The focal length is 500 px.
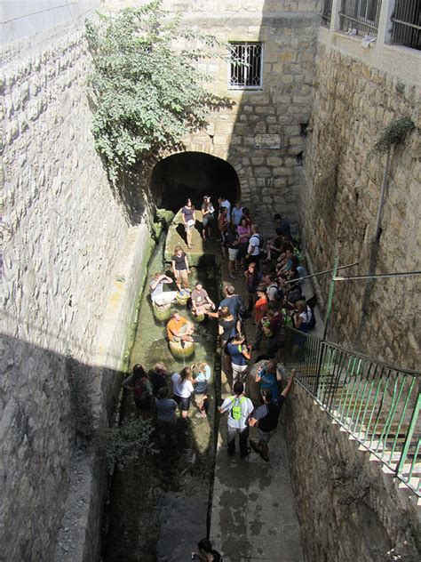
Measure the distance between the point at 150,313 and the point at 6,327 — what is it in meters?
6.35

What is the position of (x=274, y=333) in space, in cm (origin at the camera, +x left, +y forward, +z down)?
(-98, 762, 80)

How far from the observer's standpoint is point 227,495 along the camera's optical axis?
20.6 feet

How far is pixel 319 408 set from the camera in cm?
516

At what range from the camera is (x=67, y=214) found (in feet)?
22.0

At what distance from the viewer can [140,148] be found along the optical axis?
966cm

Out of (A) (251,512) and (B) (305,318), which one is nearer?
(A) (251,512)

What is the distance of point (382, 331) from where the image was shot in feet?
18.6

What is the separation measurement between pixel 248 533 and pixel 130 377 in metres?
3.08

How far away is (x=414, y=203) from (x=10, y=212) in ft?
12.8

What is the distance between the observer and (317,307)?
8.94m

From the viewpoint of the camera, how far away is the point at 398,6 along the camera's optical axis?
225 inches

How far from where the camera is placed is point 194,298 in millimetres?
9656

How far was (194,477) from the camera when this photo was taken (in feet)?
23.1

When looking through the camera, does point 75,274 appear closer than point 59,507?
No

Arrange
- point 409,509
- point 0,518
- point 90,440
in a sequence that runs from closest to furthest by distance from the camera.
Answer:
point 409,509 < point 0,518 < point 90,440

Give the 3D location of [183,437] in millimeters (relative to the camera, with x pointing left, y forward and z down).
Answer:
(415, 7578, 2386)

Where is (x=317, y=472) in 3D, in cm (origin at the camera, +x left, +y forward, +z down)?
(-112, 516, 199)

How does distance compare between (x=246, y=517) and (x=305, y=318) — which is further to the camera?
(x=305, y=318)

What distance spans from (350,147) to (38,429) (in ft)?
18.7

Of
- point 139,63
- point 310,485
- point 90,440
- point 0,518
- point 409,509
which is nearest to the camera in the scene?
point 409,509

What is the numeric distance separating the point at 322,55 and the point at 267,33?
144 cm

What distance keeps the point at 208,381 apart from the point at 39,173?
4.61 metres
